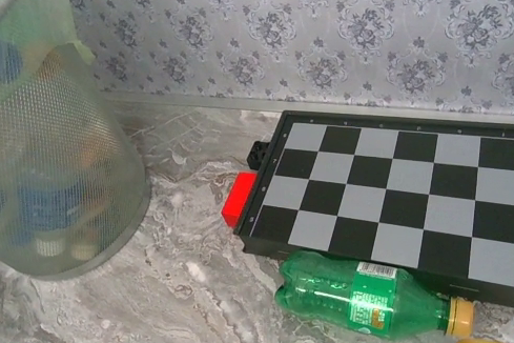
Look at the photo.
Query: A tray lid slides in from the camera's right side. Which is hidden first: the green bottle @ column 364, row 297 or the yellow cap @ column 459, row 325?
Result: the yellow cap
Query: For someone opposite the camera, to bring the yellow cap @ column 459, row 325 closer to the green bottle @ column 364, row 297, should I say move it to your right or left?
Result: right
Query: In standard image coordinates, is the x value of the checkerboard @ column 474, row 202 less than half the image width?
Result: no
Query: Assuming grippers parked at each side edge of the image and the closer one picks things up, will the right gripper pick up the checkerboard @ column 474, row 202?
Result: yes
